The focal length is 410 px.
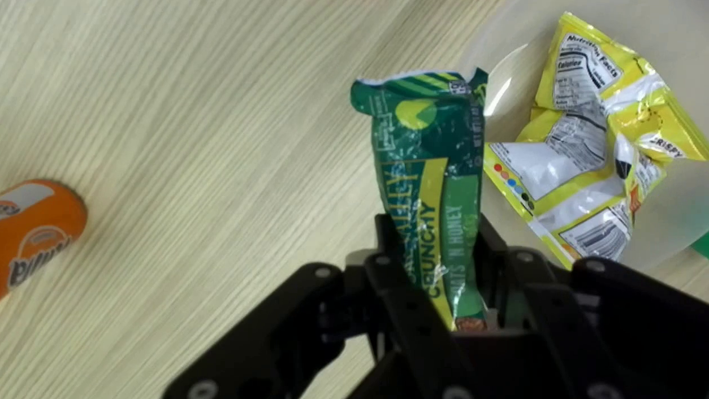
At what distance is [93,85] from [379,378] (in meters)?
0.30

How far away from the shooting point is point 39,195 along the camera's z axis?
290 millimetres

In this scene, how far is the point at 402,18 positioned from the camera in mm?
288

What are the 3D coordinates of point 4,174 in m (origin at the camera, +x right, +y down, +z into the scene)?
(-0.262, -0.018, 0.310)

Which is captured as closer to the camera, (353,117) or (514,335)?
(514,335)

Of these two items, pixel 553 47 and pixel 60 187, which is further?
pixel 60 187

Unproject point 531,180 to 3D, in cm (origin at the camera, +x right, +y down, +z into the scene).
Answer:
(11.3, -1.2, 26.3)

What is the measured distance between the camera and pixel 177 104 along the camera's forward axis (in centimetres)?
29.9

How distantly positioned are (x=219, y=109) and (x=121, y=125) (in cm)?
7.2

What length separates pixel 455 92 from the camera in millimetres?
139

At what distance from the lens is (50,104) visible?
0.29 metres

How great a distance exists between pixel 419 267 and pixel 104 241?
0.955 feet

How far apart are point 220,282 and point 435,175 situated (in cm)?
26.9

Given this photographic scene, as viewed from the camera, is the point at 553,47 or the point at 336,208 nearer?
the point at 553,47

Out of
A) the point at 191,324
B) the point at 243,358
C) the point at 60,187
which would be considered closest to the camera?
the point at 243,358

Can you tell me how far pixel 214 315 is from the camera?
36.7 cm

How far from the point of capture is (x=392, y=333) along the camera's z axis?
9.2 centimetres

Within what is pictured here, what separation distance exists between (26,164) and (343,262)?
252 millimetres

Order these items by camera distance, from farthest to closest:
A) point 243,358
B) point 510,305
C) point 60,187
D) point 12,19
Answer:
1. point 60,187
2. point 12,19
3. point 510,305
4. point 243,358

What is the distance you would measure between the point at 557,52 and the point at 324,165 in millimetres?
181

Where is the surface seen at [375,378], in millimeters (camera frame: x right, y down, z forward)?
(4, 36, 82)

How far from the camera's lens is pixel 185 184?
1.055 feet

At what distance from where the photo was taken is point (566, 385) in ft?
0.24
